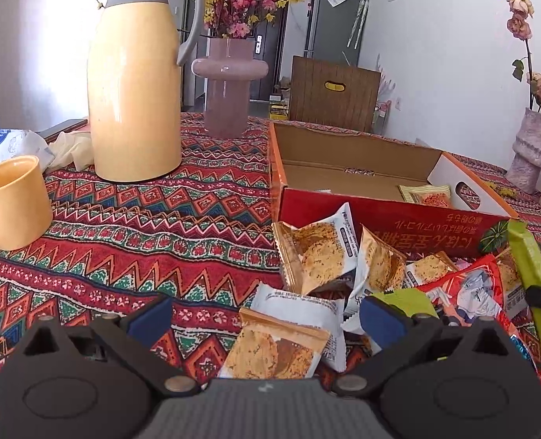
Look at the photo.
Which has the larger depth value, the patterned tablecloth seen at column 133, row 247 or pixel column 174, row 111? Pixel column 174, row 111
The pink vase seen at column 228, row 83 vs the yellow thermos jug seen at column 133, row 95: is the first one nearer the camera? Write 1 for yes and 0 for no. 0
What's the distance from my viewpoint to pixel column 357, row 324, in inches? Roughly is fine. 8 inches
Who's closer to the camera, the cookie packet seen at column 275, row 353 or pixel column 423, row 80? The cookie packet seen at column 275, row 353
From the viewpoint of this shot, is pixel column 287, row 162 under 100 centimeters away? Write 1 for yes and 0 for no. 1
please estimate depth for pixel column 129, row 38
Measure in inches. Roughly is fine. 11 inches
